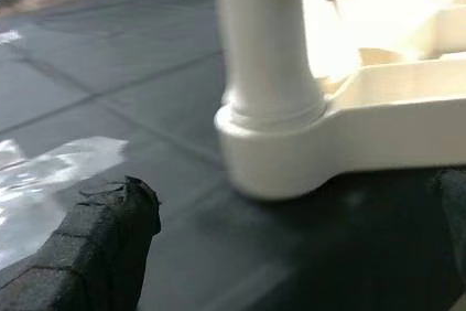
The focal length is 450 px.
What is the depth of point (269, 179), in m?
0.221
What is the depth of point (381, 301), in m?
0.229
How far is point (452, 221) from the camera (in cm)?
9.5
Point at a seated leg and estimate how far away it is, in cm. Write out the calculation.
Position in the image: (267, 98)
Opposite edges: (224, 50), (304, 32)
Size in pixels = √((304 - 224)² + (50 - 32)²) = 82 px
Actual size ≈ 3.8 cm
Distance = focal length · actual size / size in pixels = 450 · 3.8 / 82 = 20.9 cm
